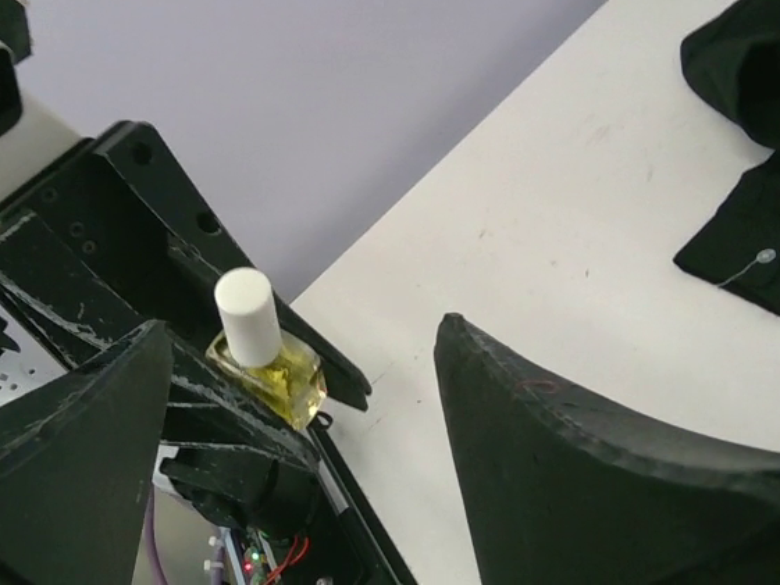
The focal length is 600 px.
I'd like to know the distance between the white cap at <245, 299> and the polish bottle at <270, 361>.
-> 0.027m
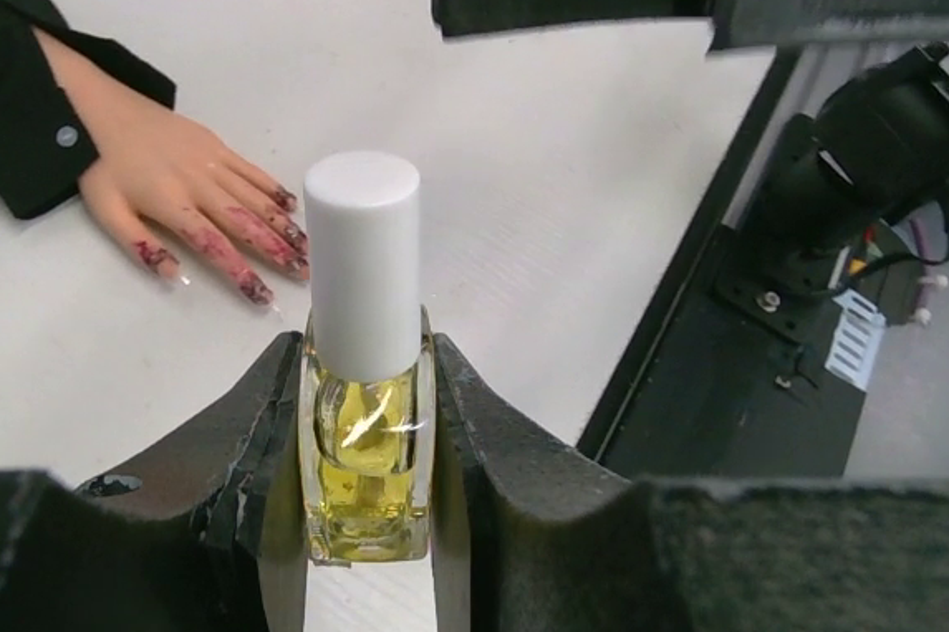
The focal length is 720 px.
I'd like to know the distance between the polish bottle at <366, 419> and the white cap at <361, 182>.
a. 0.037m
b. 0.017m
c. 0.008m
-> a.
